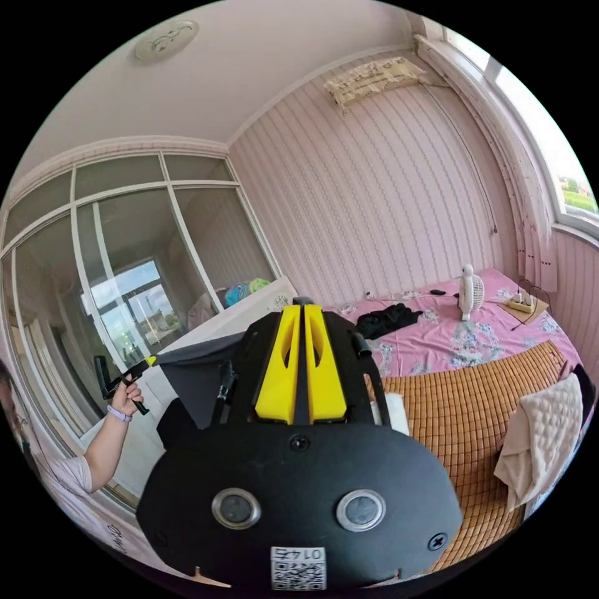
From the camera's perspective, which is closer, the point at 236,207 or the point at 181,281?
the point at 181,281

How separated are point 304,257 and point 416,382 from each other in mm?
1811

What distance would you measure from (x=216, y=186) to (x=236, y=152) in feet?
2.200

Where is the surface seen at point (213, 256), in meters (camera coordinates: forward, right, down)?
(1.776, -0.958, -0.548)

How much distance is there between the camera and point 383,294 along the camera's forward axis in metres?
1.890

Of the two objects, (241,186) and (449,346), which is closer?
(449,346)

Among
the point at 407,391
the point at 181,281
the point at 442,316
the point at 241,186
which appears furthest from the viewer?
the point at 241,186

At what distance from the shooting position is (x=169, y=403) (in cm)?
94.6

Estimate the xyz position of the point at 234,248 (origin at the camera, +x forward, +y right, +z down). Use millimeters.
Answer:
(1990, -797, -699)

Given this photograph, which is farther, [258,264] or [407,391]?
[258,264]

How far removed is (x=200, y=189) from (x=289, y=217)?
1163 mm

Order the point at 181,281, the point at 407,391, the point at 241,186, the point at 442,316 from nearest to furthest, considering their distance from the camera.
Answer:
the point at 407,391 < the point at 442,316 < the point at 181,281 < the point at 241,186

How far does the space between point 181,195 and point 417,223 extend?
2505 millimetres

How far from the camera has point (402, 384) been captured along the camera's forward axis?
76.2cm

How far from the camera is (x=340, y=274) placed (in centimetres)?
203.0

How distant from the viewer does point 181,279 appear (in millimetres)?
1414

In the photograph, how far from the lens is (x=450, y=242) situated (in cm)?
131.4

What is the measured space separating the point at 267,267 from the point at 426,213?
200.4cm

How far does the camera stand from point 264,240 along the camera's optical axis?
222.8cm

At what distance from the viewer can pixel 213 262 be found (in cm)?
175.7

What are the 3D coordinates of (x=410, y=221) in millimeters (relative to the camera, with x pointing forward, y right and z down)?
(1433, 1128, -847)

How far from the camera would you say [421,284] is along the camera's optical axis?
1.632 meters

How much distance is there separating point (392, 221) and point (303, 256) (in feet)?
3.675
